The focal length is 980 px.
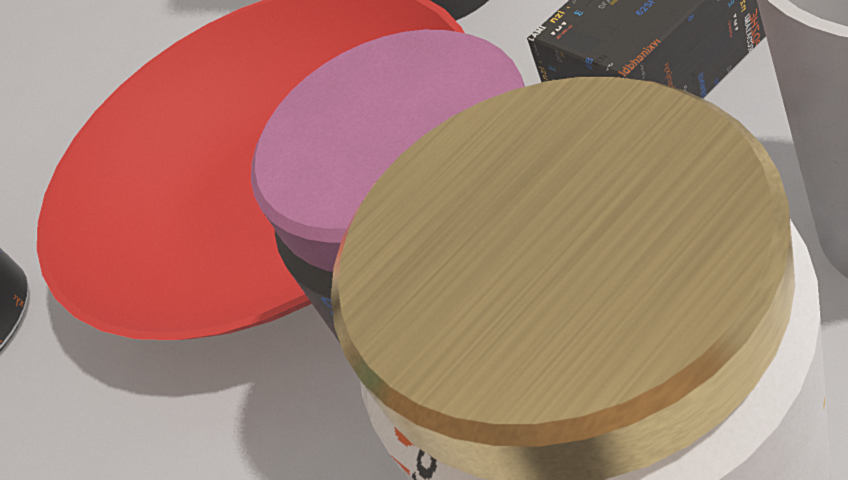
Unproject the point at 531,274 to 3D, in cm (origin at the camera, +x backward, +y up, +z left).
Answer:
(-13.4, -0.5, -1.5)

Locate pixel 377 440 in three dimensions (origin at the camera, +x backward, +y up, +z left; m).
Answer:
(-0.303, -0.062, 0.014)

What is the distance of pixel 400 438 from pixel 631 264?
0.044 meters

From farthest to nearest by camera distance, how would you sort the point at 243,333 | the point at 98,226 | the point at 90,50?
the point at 90,50 > the point at 98,226 > the point at 243,333

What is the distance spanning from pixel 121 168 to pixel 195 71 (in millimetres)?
54

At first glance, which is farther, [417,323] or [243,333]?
[243,333]

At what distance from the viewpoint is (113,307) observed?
0.347 metres

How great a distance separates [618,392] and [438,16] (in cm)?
27.7

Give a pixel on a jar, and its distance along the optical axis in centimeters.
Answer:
[585, 295], 12.9 centimeters

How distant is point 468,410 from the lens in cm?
12.4

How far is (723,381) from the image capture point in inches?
4.74

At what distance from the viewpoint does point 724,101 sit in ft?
1.129

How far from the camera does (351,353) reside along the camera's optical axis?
0.451 ft

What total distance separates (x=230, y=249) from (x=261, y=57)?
0.097 m

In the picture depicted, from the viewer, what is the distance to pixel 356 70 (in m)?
0.230

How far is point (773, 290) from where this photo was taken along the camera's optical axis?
4.81 inches

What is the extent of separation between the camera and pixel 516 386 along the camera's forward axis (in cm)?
12.4

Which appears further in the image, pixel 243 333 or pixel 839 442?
pixel 243 333
